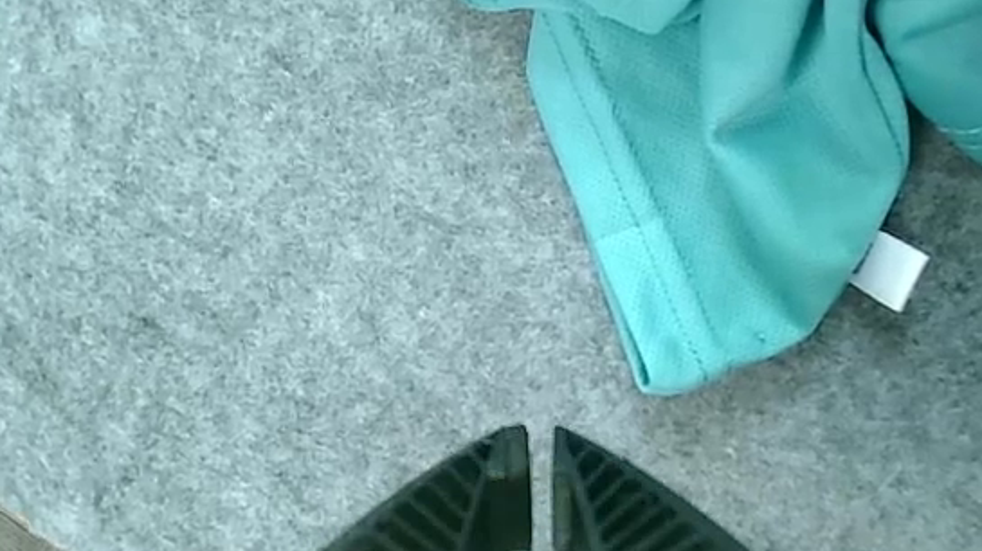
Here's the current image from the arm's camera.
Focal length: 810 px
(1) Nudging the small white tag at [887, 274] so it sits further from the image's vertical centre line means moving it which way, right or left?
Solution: right
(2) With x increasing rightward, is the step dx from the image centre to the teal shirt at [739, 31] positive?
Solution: yes
